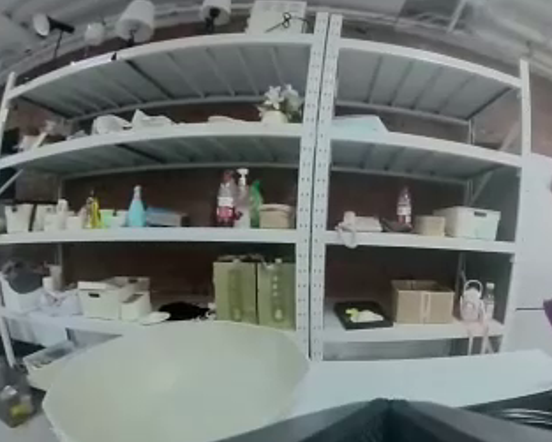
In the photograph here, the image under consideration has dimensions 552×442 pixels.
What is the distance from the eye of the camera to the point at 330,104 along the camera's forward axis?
1.084m

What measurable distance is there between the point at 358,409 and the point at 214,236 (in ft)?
3.560

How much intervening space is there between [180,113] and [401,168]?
4.919 ft

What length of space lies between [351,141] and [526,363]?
100.5 cm

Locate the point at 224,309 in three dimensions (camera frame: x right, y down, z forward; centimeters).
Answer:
(-22.9, 36.2, 114.2)

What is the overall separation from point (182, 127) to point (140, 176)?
93.6cm

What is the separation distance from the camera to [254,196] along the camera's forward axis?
53.78 inches

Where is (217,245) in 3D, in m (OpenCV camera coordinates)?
(-0.381, 0.154, 1.833)

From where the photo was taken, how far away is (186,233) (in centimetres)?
115.3

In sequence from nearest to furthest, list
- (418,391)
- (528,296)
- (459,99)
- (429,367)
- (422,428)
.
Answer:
(422,428) < (418,391) < (429,367) < (528,296) < (459,99)

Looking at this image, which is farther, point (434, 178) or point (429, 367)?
point (434, 178)

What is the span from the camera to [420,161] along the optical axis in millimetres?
1244

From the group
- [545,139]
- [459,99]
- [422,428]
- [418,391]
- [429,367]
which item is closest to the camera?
[422,428]

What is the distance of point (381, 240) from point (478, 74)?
93.7cm

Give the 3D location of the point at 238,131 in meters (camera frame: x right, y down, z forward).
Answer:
(-0.158, -0.361, 1.137)

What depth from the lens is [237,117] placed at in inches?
72.46

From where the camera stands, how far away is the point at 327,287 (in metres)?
1.672

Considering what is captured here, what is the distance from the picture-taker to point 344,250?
167.0 centimetres

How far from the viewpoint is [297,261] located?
1.062 meters

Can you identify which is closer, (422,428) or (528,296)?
(422,428)

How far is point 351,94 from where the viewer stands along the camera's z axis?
5.124ft

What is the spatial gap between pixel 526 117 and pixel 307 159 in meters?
1.085

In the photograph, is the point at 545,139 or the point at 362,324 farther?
the point at 545,139
